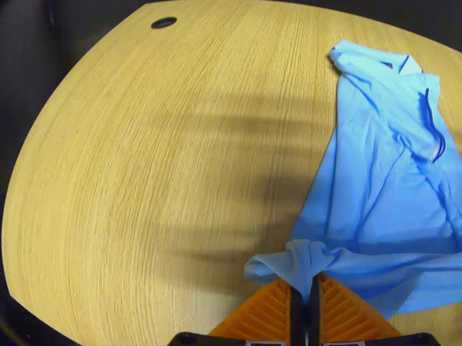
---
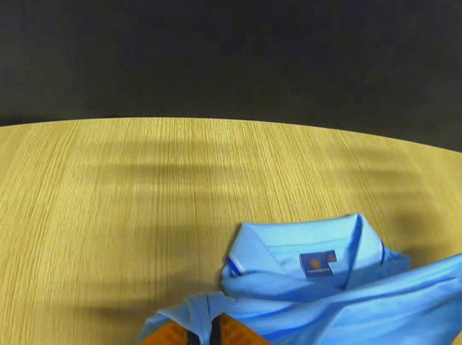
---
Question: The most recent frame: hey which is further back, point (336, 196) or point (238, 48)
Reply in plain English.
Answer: Between point (336, 196) and point (238, 48), the greater distance from the camera belongs to point (336, 196).

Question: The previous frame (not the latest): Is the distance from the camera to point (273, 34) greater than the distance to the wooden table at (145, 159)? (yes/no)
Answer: Yes

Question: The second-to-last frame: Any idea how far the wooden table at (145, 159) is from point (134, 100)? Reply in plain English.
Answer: The straight-line distance between the wooden table at (145, 159) and point (134, 100) is 10.1 cm.

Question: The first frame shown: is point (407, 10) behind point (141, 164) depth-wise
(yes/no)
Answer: Yes

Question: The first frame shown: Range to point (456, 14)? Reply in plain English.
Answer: The depth of point (456, 14) is 23.8 cm.

